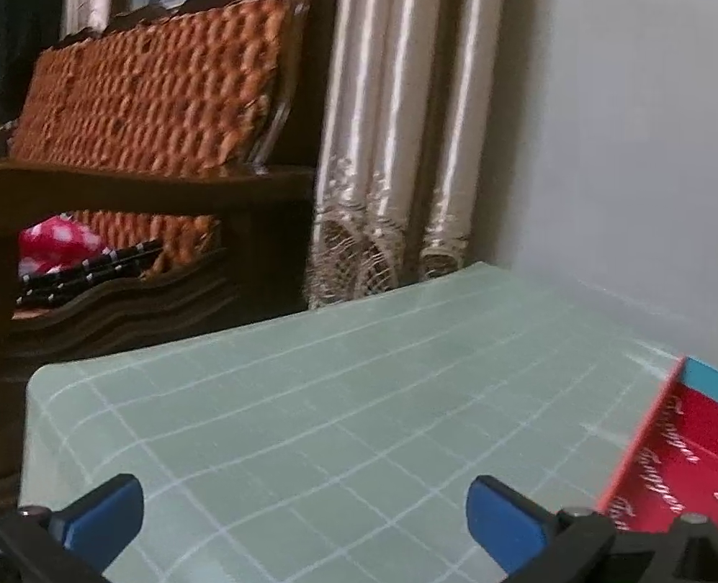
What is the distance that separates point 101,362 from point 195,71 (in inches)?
27.37

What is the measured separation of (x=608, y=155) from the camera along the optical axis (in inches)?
22.64

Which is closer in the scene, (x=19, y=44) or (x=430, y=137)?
(x=430, y=137)

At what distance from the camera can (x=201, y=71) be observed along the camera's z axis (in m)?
0.833

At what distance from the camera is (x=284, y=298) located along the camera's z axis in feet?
2.601

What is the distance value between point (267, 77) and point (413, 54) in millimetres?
241

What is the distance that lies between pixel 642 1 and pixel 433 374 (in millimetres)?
514

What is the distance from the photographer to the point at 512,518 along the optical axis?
0.109m

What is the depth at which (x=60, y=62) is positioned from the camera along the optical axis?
4.642 feet

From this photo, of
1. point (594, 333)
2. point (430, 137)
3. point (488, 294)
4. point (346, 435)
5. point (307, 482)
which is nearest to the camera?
point (307, 482)

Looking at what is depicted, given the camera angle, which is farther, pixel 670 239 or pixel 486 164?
pixel 486 164

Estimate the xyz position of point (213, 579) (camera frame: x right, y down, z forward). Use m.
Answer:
(-0.054, 0.108, 0.177)

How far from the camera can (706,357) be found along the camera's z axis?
0.515 m

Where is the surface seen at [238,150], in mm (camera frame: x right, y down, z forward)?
(-168, -204, 735)

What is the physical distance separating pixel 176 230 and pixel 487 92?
49.4 cm

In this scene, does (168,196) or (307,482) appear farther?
(168,196)

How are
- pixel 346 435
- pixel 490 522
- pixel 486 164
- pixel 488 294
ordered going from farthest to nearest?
pixel 486 164
pixel 488 294
pixel 346 435
pixel 490 522

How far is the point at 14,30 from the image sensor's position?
5.068 ft

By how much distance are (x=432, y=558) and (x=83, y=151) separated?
1.235m

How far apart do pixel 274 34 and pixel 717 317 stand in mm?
689

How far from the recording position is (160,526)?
0.649 ft

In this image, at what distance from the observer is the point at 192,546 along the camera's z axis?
19.0cm

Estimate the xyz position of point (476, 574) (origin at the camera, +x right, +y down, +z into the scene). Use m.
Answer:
(0.052, 0.118, 0.201)
